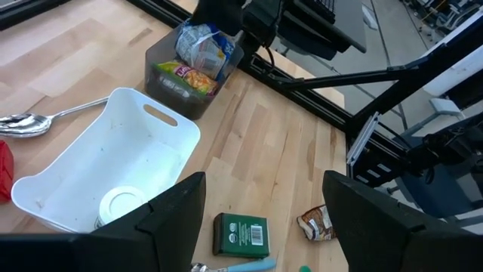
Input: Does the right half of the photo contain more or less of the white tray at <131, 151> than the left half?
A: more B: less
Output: B
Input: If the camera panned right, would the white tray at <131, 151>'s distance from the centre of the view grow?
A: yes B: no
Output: A
